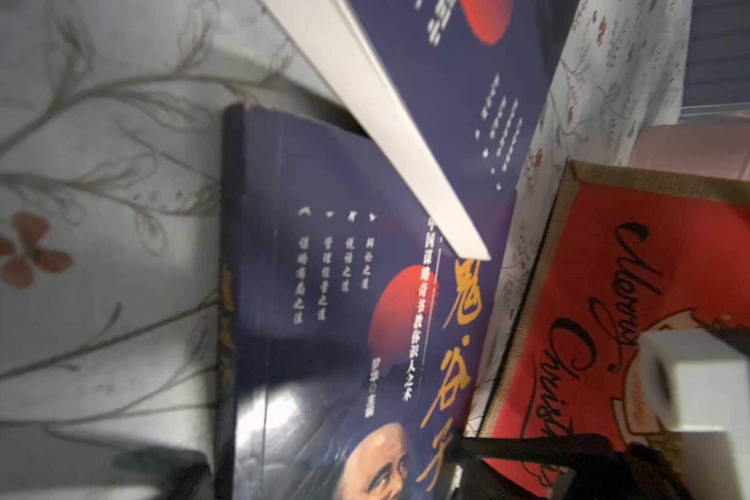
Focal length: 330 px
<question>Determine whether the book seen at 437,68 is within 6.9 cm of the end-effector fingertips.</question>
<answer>no</answer>
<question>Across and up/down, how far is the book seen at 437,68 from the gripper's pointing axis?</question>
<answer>right 3.1 cm / up 9.9 cm</answer>
